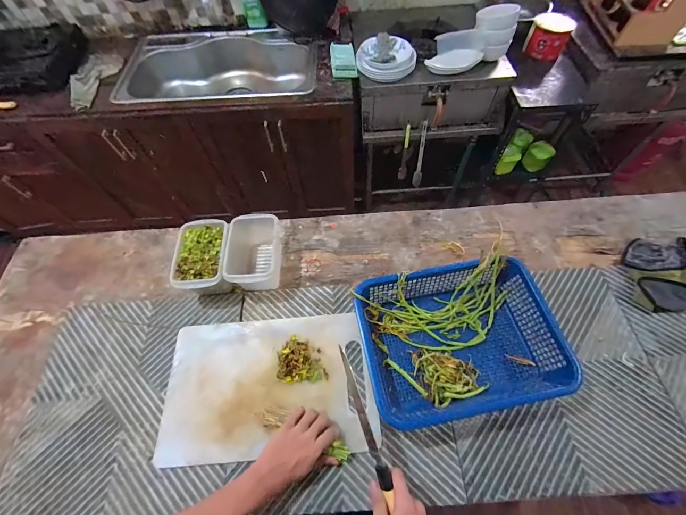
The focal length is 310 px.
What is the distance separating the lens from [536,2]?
4.279 ft

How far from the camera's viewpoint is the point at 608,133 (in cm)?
134.7

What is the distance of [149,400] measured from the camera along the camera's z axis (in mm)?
594

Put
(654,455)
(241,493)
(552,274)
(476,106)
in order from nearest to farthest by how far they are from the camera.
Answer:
1. (241,493)
2. (654,455)
3. (552,274)
4. (476,106)

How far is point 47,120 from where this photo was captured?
1.349 m

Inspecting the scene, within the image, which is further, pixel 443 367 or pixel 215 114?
pixel 215 114

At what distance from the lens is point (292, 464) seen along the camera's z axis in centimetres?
48.6

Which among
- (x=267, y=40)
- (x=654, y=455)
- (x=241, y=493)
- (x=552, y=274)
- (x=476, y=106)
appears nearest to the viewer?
(x=241, y=493)

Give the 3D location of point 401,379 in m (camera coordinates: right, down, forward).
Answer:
(0.111, 0.230, 0.582)

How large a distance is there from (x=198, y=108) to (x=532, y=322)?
1.419 m

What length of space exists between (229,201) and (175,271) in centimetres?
99.5

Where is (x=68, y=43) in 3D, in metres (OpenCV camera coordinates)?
(-1.145, -0.894, 1.283)

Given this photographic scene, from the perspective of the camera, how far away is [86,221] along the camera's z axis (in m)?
1.750

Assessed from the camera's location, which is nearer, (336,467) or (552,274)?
(336,467)

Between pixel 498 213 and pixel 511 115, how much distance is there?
67.5cm

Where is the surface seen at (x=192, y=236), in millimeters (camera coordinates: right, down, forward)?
(-323, -45, 661)

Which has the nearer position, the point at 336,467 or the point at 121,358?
the point at 336,467

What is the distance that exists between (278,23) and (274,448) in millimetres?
1602

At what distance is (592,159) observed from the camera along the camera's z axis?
58.76 inches

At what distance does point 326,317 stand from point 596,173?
5.633 ft

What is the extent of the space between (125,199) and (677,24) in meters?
2.342

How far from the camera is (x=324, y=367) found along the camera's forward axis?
601 millimetres

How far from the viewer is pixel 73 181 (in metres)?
1.573
